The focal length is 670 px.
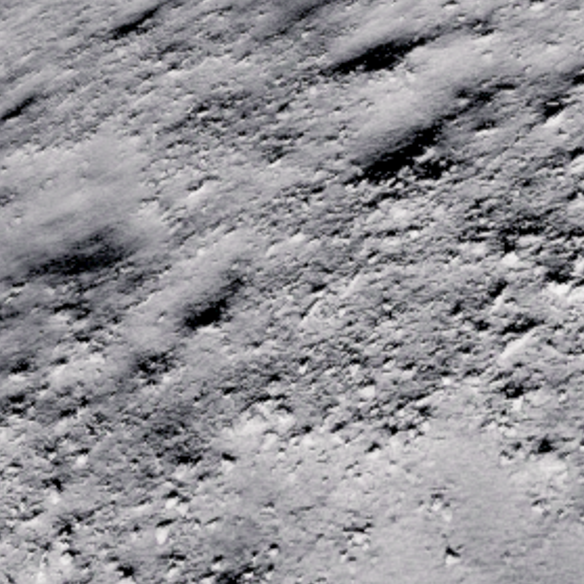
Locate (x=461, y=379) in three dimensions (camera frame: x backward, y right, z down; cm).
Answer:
(-271, 71, 36)

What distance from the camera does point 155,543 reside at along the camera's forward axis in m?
3.11

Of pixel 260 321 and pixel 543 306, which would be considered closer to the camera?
pixel 543 306

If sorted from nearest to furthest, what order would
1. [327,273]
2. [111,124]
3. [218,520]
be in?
[218,520] → [327,273] → [111,124]

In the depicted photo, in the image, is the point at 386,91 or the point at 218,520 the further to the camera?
the point at 386,91

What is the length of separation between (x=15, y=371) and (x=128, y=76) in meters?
2.91

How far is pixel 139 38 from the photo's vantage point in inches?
257

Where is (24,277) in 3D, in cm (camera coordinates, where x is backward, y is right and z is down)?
(-500, -173, -11)

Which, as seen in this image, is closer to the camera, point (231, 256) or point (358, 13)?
point (231, 256)

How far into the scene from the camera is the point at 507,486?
237 centimetres

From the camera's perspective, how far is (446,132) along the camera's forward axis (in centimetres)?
360

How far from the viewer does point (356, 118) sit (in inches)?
161

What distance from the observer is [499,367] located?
264cm

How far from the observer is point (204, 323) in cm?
377

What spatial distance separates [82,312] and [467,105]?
2.61m

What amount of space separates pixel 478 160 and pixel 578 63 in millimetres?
792

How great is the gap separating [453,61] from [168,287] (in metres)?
2.16

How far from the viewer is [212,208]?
4341mm

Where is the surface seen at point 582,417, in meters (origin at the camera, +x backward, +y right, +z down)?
(-2.34, 1.08, 0.47)

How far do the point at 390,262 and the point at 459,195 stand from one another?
49 centimetres

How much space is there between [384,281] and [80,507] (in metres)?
1.77

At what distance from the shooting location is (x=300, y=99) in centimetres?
454

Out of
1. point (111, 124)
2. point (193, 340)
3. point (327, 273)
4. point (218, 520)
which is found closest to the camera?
point (218, 520)
